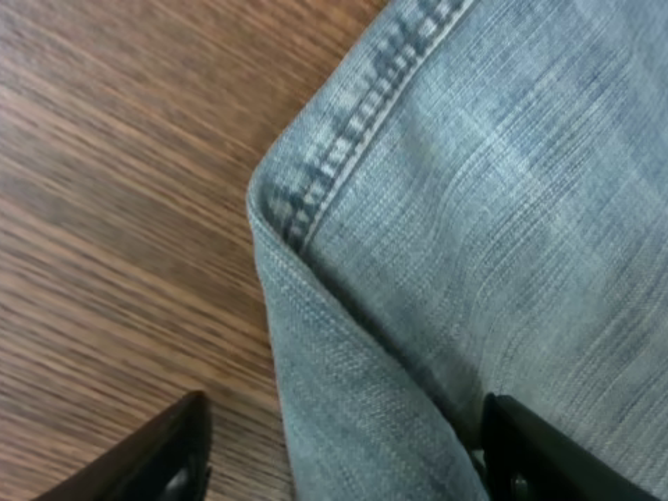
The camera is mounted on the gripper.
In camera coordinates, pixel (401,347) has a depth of 98 millimetres.
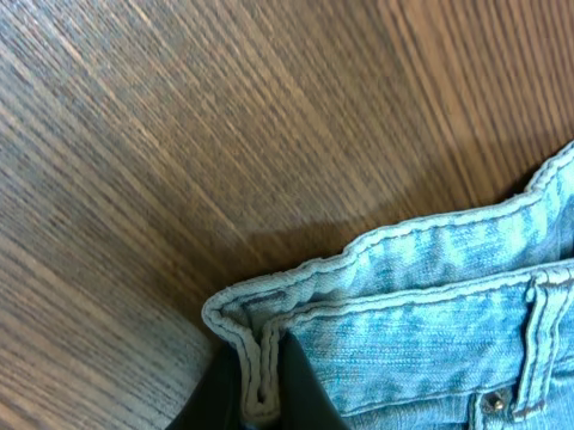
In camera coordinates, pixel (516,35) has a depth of 102 millimetres.
